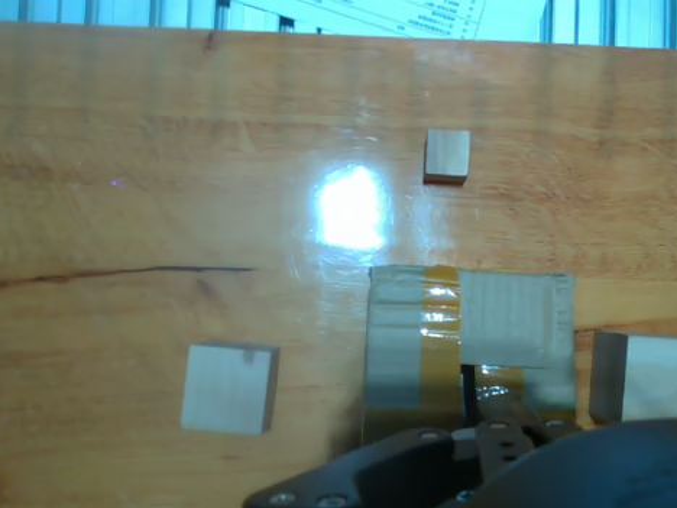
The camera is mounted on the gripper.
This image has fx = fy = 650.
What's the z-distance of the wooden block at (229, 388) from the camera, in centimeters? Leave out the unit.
40.0
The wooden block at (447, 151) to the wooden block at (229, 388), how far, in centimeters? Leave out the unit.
20.6
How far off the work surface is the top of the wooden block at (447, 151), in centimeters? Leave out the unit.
2.9
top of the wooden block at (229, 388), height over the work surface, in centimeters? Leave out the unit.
4.8
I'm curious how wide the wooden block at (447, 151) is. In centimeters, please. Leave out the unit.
2.7
